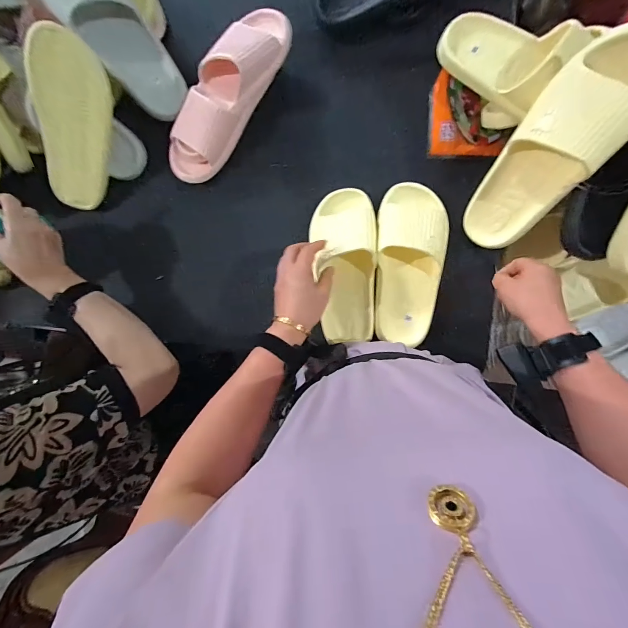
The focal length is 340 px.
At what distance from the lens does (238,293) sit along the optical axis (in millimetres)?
621

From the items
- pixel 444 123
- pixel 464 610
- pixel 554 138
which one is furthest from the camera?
pixel 444 123

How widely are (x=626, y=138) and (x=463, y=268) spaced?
22.5 centimetres

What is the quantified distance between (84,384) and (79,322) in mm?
103

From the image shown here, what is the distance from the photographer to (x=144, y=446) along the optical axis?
653mm

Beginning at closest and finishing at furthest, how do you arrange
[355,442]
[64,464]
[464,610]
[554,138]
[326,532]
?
[464,610], [326,532], [355,442], [554,138], [64,464]

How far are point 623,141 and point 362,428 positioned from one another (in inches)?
17.02

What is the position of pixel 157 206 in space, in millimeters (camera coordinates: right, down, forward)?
(-271, -185, 585)

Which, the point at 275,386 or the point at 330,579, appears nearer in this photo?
the point at 330,579

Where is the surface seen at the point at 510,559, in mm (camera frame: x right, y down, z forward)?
(93, 116, 160)

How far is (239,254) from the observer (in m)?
0.61

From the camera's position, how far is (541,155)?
42.4cm

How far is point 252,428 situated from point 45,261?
16.34 inches

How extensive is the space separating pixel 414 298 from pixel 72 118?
0.58 m

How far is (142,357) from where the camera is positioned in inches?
19.59

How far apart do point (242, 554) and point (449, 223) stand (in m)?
0.50

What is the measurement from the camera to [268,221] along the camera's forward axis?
0.61m

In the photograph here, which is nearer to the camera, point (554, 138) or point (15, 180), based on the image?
point (554, 138)

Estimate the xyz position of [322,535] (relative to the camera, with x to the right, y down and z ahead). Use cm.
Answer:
(0.4, 11.1, 17.0)

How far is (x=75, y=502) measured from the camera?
512mm

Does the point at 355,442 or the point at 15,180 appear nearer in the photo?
the point at 355,442

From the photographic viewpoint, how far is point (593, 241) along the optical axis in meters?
0.43

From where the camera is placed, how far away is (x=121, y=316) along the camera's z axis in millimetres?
526
